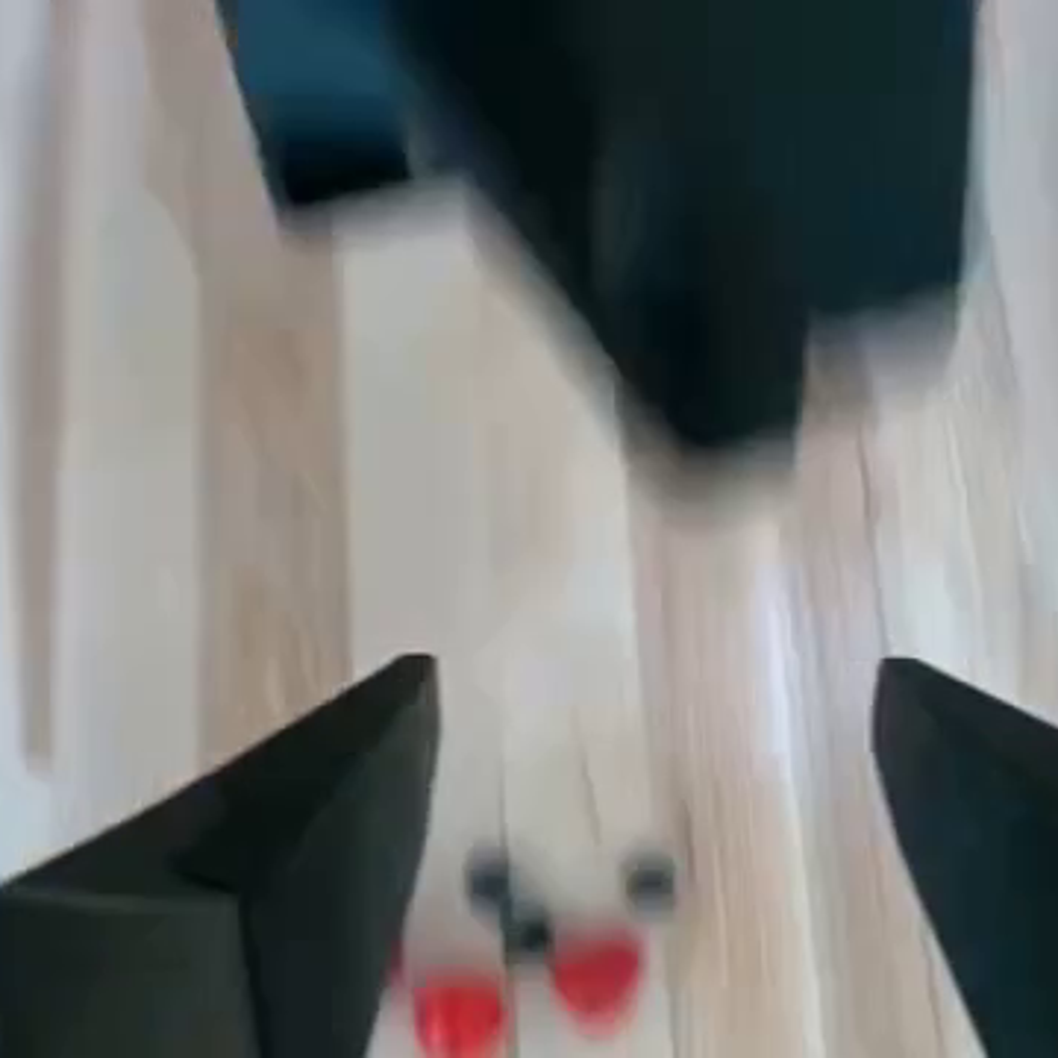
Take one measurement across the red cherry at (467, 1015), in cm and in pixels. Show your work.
Real span ≈ 2.4 cm
Endpoints: (415, 1015), (504, 1015)
Span in pixels = 504 - 415 = 89 px
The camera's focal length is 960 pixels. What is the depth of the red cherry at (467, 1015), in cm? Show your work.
Depth = focal length × real span / span in pixels = 960 × 2.4 / 89 = 25.9 cm
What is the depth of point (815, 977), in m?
0.273
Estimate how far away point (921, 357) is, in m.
0.309
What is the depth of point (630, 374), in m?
0.084
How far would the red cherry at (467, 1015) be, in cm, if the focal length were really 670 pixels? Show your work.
Depth = focal length × real span / span in pixels = 670 × 2.4 / 89 = 18.1 cm
